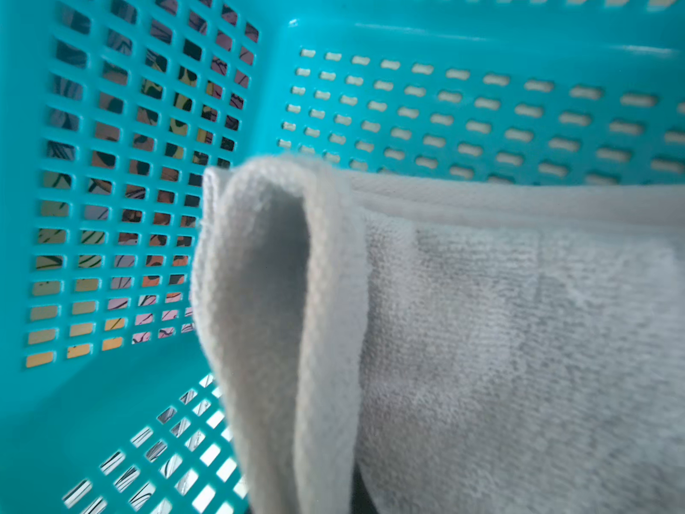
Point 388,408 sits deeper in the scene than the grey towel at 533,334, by 2.1 centimetres.
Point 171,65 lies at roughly 11.8 centimetres from the camera.
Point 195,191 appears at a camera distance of 14.7 centimetres.
